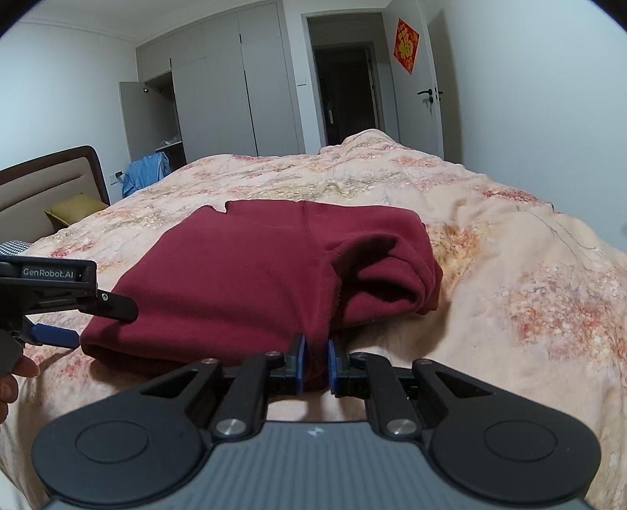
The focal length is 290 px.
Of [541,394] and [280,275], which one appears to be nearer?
[541,394]

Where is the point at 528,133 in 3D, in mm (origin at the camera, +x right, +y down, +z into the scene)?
(1274, -847, 1251)

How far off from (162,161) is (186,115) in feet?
2.00

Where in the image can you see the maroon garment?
(251, 274)

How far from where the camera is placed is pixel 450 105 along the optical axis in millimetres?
2084

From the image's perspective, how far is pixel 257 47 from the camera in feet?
7.28

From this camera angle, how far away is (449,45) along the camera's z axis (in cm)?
172.9

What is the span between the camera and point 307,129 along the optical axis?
2634 mm

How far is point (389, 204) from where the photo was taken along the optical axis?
0.42 metres

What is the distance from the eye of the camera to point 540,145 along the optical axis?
3.870ft

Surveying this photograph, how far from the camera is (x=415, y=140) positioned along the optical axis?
7.676 ft

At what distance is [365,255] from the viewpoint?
16.3 cm

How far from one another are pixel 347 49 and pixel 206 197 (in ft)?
13.08

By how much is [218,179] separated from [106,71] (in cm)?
239.6

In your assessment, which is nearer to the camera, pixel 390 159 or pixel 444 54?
pixel 390 159

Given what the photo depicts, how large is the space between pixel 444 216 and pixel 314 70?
9.186 feet

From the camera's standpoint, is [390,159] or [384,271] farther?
[390,159]

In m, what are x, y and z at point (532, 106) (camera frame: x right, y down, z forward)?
(1.245, -0.966, 1.117)
